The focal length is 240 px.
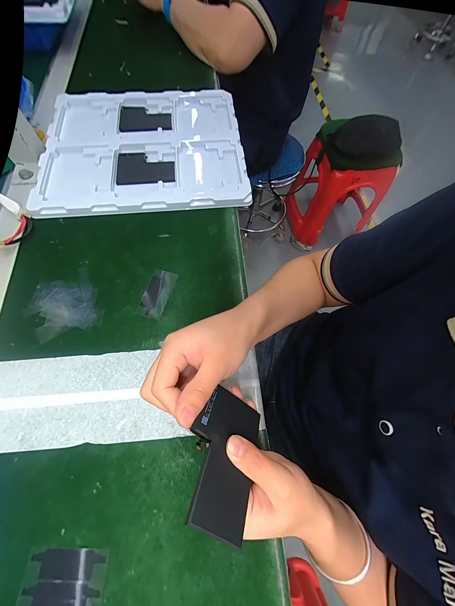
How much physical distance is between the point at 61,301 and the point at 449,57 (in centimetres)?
286.2

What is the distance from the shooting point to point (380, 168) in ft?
2.701

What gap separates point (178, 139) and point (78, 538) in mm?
516

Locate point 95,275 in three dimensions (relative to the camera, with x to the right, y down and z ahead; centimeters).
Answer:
(-17.2, -3.6, 30.9)

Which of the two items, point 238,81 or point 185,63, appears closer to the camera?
point 185,63

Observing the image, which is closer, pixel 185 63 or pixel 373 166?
pixel 185 63

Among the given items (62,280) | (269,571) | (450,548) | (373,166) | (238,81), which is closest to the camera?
(450,548)

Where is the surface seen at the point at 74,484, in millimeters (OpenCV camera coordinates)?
(-144, 172, 223)

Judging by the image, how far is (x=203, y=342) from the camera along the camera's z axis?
0.189m

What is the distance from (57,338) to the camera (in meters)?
0.276

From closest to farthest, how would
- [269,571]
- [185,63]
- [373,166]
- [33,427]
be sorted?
[269,571]
[33,427]
[185,63]
[373,166]

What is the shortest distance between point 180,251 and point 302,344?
242mm

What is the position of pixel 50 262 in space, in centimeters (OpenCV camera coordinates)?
(-23.4, -5.4, 31.3)

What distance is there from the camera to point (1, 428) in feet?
0.785

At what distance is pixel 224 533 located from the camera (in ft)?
0.479

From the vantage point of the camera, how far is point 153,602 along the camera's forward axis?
0.194m

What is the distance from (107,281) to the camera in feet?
1.007

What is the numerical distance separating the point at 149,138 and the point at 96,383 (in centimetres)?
39.6

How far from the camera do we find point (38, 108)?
0.421m

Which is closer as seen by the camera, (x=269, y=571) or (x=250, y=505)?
(x=250, y=505)

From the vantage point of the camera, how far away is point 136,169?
1.289 feet

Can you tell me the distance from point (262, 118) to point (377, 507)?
874 millimetres
